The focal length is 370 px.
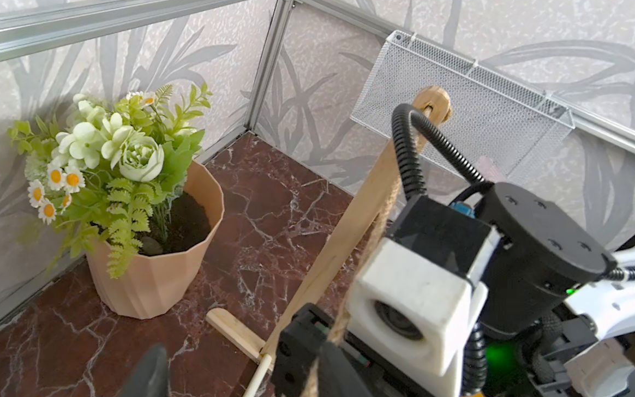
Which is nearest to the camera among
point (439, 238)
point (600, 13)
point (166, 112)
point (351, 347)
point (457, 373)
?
point (439, 238)

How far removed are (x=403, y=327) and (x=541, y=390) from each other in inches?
7.18

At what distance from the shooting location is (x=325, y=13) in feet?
2.78

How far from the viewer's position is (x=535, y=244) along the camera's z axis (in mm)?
202

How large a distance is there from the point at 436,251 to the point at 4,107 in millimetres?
453

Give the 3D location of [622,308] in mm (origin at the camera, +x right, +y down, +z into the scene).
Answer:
(218, 72, 334)

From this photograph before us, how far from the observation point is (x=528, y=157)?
32.88 inches

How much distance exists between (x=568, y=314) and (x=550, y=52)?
0.62 meters

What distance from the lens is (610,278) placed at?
0.34 metres

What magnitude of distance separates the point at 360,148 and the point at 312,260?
0.34m

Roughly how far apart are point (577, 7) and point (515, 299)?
71.6cm

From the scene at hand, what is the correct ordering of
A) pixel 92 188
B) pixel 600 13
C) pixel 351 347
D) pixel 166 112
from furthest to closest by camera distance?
pixel 600 13 → pixel 166 112 → pixel 92 188 → pixel 351 347

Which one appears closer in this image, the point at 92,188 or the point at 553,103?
the point at 92,188

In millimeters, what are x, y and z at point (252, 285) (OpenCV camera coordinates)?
(-123, 145, 678)

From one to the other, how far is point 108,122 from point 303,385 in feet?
0.95

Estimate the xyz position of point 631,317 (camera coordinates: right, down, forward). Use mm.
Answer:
(229, 79, 342)

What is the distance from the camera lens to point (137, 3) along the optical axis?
405mm

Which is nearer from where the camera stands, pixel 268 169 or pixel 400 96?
pixel 400 96

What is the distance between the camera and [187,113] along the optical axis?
409 mm

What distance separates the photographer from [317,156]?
104.9 cm

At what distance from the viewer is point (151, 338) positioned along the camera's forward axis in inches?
21.31

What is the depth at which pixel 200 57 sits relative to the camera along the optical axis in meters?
0.67

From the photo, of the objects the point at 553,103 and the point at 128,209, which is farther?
the point at 553,103
